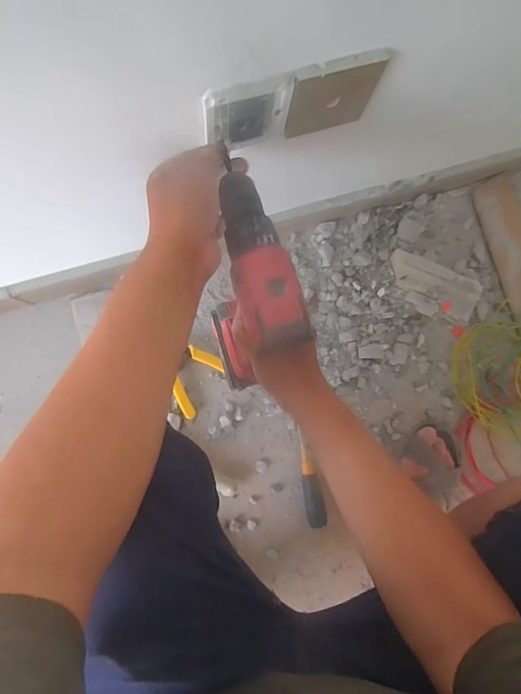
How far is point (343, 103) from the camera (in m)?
0.391
